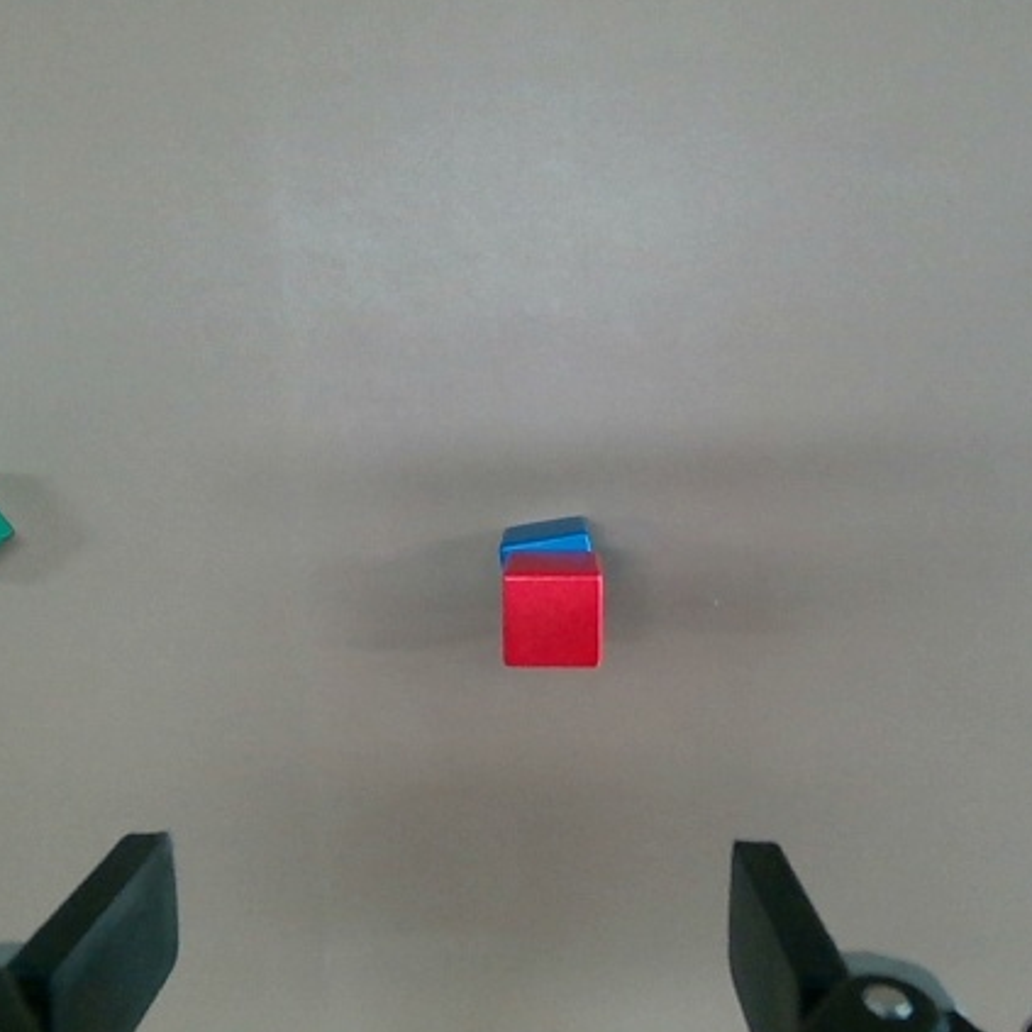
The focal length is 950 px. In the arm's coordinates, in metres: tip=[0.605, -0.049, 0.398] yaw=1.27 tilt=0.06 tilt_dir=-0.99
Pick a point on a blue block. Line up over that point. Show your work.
Blue block: pixel (569, 535)
Spot straight below the gripper: (526, 505)
Error right in the image ≈ 0.025 m
Error up in the image ≈ -0.011 m
Image right, in the arm's axes = (cos(yaw), sin(yaw)) = (cos(1.27), sin(1.27)) = (0.296, 0.955)
Image up, in the arm's axes = (-sin(yaw), cos(yaw)) = (-0.955, 0.296)
Move = error right × image right + error up × image up = 0.025 × (0.296, 0.955) + (-0.011) × (-0.955, 0.296) = (0.018, 0.021) m
New position = tip + move = (0.605, -0.049) + (0.018, 0.021) = (0.623, -0.028) m
Length of the move = √(0.018² + 0.021²) = 0.028 m
Already lined up (within 0.02 m)? 0.028 ≥ 0.02, so no
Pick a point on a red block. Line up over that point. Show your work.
Red block: pixel (552, 591)
Spot straight below the gripper: (526, 505)
Error right in the image ≈ 0.016 m
Error up in the image ≈ -0.028 m
Image right, in the arm's axes = (cos(yaw), sin(yaw)) = (cos(1.27), sin(1.27)) = (0.296, 0.955)
Image up, in the arm's axes = (-sin(yaw), cos(yaw)) = (-0.955, 0.296)
Move = error right × image right + error up × image up = 0.016 × (0.296, 0.955) + (-0.028) × (-0.955, 0.296) = (0.031, 0.007) m
New position = tip + move = (0.605, -0.049) + (0.031, 0.007) = (0.636, -0.042) m
Length of the move = √(0.031² + 0.007²) = 0.032 m
Already lined up (within 0.02 m)? 0.032 ≥ 0.02, so no
